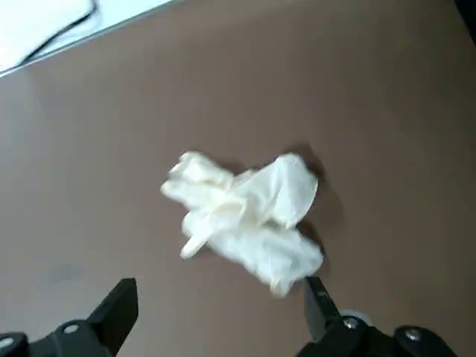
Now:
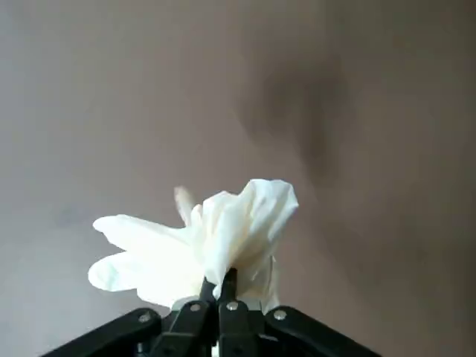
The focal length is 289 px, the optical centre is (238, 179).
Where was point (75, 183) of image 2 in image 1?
[71, 245]
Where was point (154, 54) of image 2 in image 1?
[148, 135]
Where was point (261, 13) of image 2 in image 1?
[238, 102]
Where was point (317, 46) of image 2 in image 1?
[287, 127]
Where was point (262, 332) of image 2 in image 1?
on the gripper
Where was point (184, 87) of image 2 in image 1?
[172, 162]
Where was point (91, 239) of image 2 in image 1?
[78, 300]
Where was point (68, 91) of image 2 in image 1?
[75, 165]
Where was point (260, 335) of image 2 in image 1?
on the gripper
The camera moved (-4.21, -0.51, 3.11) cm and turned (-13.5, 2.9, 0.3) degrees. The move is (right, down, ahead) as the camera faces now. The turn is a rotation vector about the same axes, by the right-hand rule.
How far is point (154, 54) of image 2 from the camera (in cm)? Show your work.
Same point in image 1: (148, 135)
Lens distortion: small
Without the rotation = (148, 135) rotated by (13.5, -2.9, -0.3) degrees = (124, 60)
Disparity in x = 124 - 154 = -30 px
Pixels from centre = 124 - 238 = -114 px
Depth = (focal length * move right - pixels from centre * move ahead) / disparity = (289 * (-4.21) - (-114) * 3.11) / (-30) = (-1216.69 - (-354.54)) / (-30) = -862.15 / (-30) = 28.7 cm
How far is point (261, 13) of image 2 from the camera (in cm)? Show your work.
Same point in image 1: (238, 102)
Lens distortion: small
Without the rotation = (238, 102) rotated by (13.5, -2.9, -0.3) degrees = (222, 22)
Disparity in x = 222 - 261 = -39 px
Pixels from centre = 222 - 238 = -16 px
Depth = (focal length * move right - pixels from centre * move ahead) / disparity = (289 * (-4.21) - (-16) * 3.11) / (-39) = (-1216.69 - (-49.76)) / (-39) = -1166.93 / (-39) = 29.9 cm
